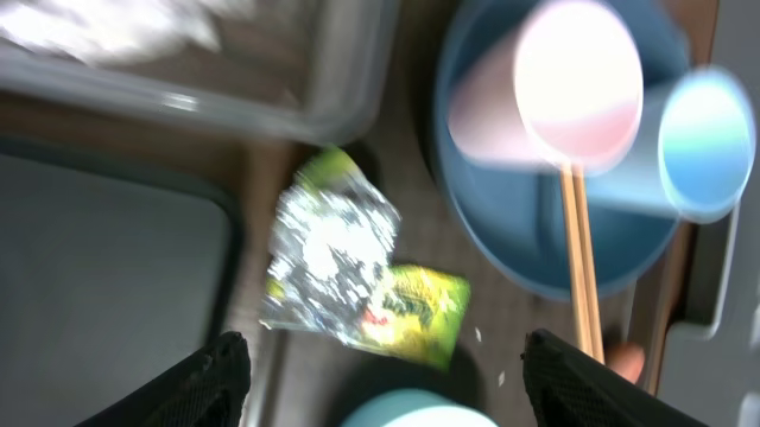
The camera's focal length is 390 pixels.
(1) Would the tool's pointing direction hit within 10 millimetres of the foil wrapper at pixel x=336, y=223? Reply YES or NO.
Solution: NO
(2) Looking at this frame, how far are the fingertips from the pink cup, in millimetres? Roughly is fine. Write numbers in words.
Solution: one hundred forty-two millimetres
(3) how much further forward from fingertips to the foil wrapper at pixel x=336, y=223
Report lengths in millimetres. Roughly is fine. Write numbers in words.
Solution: one hundred five millimetres
